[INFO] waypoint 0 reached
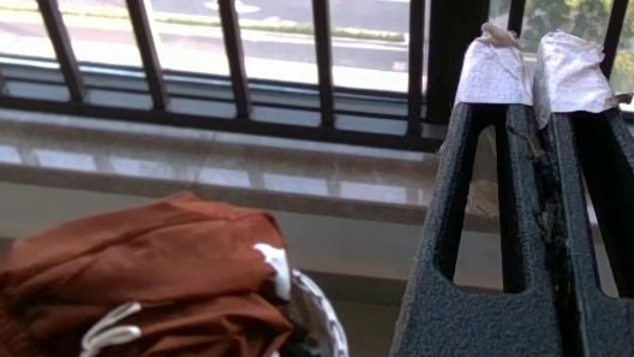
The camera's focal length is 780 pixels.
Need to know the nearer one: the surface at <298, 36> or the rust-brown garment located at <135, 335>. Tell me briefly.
Pretty sure it's the rust-brown garment located at <135, 335>.

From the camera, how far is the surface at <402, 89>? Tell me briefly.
Around 44.7 inches.

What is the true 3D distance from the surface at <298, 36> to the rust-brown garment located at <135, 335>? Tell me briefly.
Just about 19.8 inches.

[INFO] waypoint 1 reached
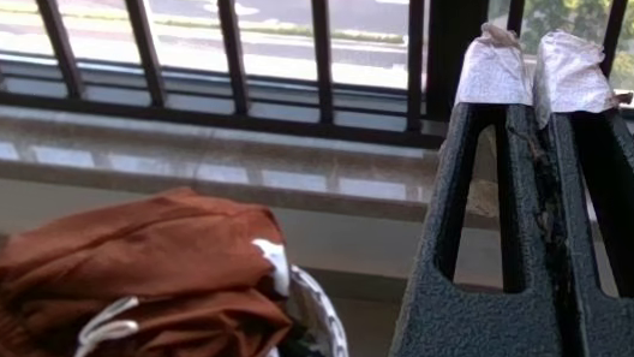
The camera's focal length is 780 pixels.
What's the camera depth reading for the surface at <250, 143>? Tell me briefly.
About 48.1 inches from the camera.

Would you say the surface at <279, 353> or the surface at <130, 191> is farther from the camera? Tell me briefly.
I'd go with the surface at <130, 191>.

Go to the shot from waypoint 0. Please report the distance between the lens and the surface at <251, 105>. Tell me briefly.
Looks like 46.2 inches.

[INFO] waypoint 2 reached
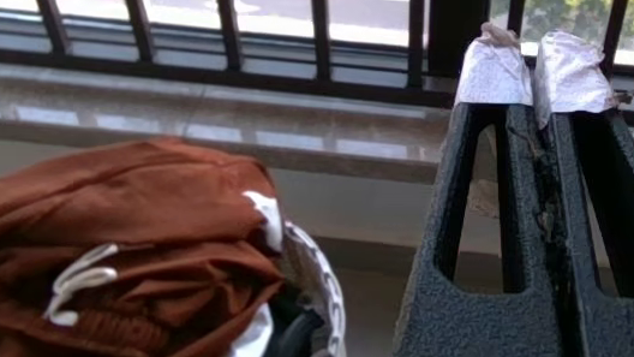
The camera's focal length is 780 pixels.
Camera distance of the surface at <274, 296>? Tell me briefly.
About 30.6 inches.

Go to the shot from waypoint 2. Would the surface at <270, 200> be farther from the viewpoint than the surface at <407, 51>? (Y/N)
N

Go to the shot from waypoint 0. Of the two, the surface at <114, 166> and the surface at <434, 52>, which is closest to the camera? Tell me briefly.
The nearer one is the surface at <434, 52>.

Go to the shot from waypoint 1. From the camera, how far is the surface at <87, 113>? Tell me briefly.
Close to 48.8 inches.

